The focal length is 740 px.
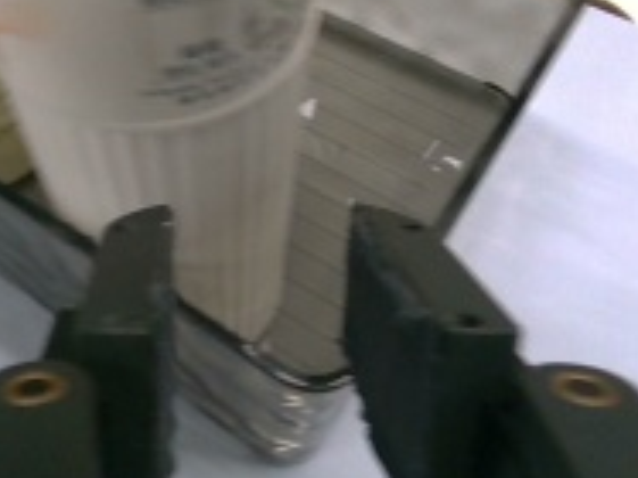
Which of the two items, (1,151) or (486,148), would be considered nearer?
(486,148)

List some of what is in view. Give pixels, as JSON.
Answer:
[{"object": "cream bottle", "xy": [158, 22]}]

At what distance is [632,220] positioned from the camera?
0.248 metres

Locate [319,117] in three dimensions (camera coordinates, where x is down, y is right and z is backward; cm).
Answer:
(-4.1, -0.1, -25.5)

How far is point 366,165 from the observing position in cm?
24.8

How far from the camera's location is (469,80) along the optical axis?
265mm

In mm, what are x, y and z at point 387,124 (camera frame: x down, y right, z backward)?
(-39, 22, -256)

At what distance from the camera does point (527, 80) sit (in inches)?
6.76

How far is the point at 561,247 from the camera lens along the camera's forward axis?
9.51 inches

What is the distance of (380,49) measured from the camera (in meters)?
0.271

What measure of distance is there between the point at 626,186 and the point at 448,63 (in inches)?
2.73

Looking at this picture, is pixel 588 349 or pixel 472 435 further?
pixel 588 349

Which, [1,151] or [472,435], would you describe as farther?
[1,151]

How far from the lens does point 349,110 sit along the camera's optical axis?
0.844ft

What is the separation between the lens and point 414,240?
0.096 m

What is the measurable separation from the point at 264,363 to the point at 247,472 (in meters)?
0.078

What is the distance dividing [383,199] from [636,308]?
0.079 m

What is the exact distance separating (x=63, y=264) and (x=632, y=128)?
0.197 meters
